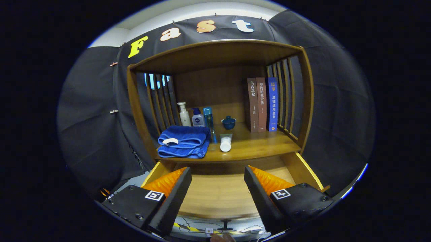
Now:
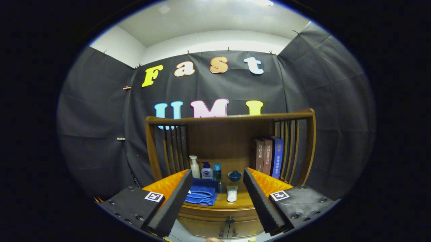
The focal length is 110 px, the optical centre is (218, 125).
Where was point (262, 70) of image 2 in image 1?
[252, 29]
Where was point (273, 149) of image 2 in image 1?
[267, 88]
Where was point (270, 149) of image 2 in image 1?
[264, 87]
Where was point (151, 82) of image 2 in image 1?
[137, 51]
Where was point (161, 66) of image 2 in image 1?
[146, 37]
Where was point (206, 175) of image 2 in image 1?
[198, 123]
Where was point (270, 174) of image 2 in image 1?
[267, 118]
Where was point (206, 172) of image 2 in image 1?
[197, 119]
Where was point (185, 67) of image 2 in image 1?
[171, 32]
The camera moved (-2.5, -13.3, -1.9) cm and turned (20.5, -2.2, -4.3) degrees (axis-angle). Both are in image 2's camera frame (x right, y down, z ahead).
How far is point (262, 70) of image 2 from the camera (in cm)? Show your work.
Match in image 1: (252, 29)
Lens distortion: too large to triangulate
Estimated depth ≈ 92.3 cm
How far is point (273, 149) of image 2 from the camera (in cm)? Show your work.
Match in image 1: (267, 88)
Lens distortion: too large to triangulate
Estimated depth ≈ 45.2 cm
